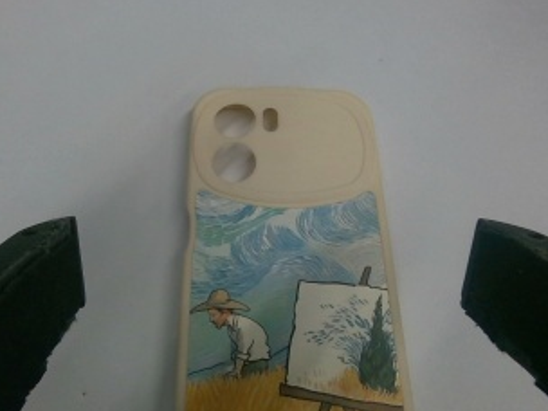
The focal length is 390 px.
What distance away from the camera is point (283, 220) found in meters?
0.16

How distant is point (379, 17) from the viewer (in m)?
0.22

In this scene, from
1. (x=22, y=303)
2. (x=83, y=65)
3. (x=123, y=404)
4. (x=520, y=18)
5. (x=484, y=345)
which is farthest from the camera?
(x=520, y=18)

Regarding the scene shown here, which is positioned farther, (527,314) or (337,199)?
(337,199)

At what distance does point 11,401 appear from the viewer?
6.1 cm

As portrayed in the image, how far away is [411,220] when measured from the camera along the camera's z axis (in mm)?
180

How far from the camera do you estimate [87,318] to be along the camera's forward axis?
14.8cm

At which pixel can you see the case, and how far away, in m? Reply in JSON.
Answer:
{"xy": [289, 287], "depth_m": 0.153}

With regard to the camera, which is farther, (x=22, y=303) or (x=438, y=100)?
(x=438, y=100)

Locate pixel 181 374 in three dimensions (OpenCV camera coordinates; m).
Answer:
(-0.033, 0.060, 0.137)

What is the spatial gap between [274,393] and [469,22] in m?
0.22

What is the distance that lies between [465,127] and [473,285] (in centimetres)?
14.0

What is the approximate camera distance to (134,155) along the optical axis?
176 millimetres

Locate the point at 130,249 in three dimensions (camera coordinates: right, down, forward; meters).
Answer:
(-0.060, 0.019, 0.160)

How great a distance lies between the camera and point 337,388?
14.0cm

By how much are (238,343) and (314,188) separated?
0.07 m

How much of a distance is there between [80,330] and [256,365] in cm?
7.0

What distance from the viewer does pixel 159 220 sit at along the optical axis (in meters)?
0.17
